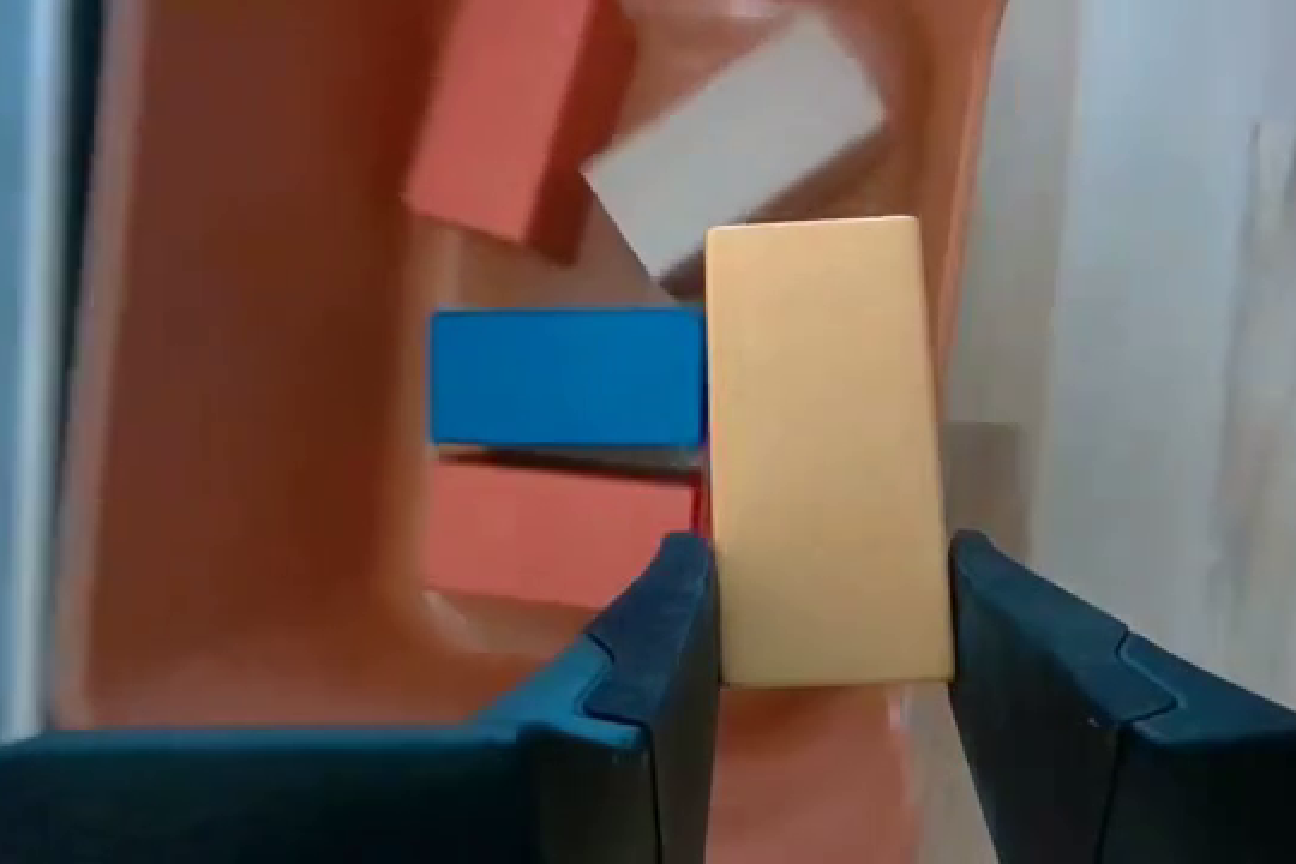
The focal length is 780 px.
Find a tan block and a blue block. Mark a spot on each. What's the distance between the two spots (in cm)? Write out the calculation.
Tan block: at (822, 452), depth ~ 10.2 cm
Blue block: at (565, 380), depth ~ 18.0 cm
Gap in the image plane ~ 5.5 cm
Depth gap = 18.0 - 10.2 = 7.8 cm
Straight-line distance = sqrt(gap in the image plane**2 + depth gap**2) = sqrt(5.5**2 + 7.8**2) = 9.5 cm
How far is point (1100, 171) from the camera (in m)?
0.197
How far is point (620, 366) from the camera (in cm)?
17.8
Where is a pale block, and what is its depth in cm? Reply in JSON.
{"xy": [730, 140], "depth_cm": 18.3}
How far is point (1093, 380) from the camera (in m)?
0.199
